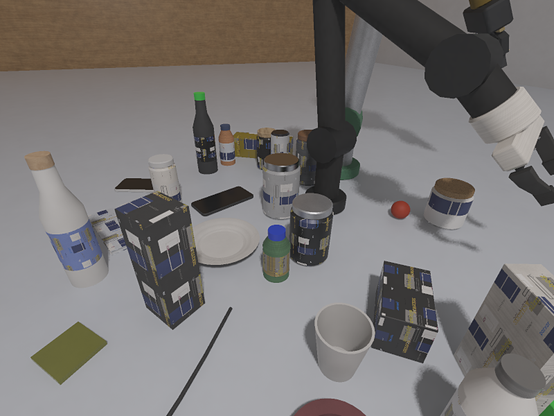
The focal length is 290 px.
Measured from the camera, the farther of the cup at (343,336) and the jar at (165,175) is the jar.
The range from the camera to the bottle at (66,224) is 44.6 centimeters.
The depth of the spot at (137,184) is 82.1 centimeters.
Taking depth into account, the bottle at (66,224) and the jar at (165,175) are 26.1 centimeters apart.
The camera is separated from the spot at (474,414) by 25.8 centimeters.
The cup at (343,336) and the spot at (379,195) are 48.9 centimeters apart.
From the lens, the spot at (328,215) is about 51.2 centimeters away.
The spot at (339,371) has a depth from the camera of 36.0 centimeters.
